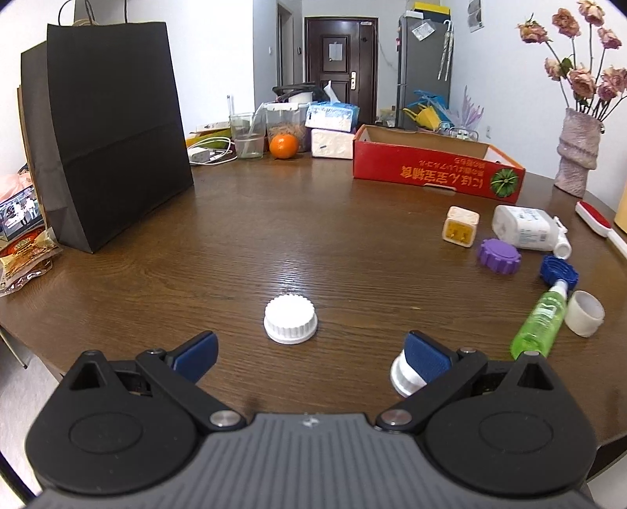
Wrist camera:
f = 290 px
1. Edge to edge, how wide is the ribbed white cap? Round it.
4 cm
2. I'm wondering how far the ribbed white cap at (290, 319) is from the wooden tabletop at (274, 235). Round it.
Around 16 cm, point to point.
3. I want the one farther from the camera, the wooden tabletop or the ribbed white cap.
That's the wooden tabletop.
